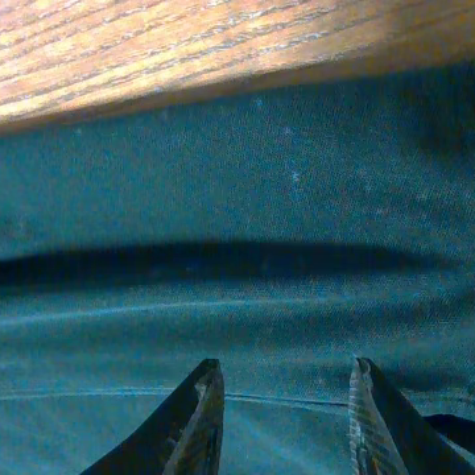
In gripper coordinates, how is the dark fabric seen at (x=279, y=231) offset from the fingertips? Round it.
Head 0 inches to the left, 0 inches up and 3 inches forward.
